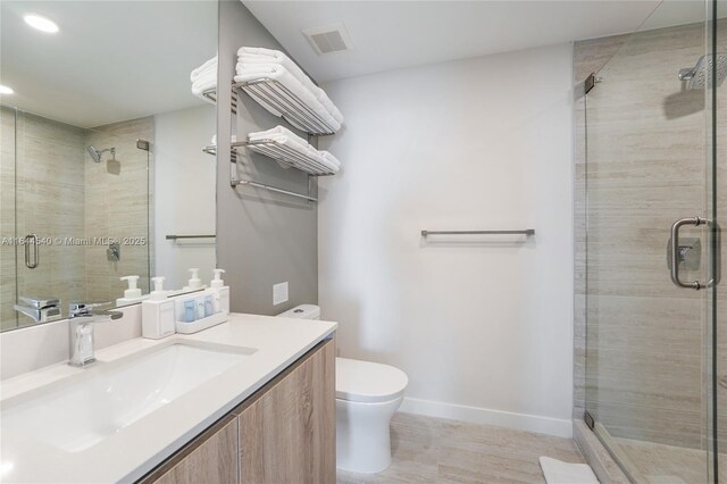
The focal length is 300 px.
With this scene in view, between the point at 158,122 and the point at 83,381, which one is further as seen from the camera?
the point at 158,122

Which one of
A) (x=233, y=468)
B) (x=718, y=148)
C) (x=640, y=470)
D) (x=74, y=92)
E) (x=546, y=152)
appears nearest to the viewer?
(x=233, y=468)

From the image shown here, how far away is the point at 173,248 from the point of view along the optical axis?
3.86 ft

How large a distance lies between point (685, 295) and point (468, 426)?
1.30 meters

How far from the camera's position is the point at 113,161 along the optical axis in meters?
0.94

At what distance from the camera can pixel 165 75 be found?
1.12 metres

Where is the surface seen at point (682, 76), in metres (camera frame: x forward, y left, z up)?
(1.38, -1.45, 0.75)

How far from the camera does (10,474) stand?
43 cm

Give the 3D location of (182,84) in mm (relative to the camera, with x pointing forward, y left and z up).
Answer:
(1189, 711, 617)

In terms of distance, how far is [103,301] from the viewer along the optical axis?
0.92m

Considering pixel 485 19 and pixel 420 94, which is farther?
pixel 420 94

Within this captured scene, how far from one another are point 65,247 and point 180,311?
37cm

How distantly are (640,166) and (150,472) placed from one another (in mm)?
2143

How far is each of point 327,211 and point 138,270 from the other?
1.31m

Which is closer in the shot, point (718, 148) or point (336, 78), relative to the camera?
point (718, 148)

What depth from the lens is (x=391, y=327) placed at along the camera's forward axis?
206cm

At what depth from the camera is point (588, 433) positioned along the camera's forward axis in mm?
1628

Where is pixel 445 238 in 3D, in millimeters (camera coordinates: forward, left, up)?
(1949, -529, 26)

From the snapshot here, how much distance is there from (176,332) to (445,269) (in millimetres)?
1492

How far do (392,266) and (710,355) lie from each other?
145cm

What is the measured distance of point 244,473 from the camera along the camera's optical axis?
2.22 feet

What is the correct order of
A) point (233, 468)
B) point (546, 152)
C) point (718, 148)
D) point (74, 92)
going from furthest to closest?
point (546, 152) > point (718, 148) > point (74, 92) > point (233, 468)

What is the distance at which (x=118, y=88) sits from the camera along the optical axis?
3.20ft
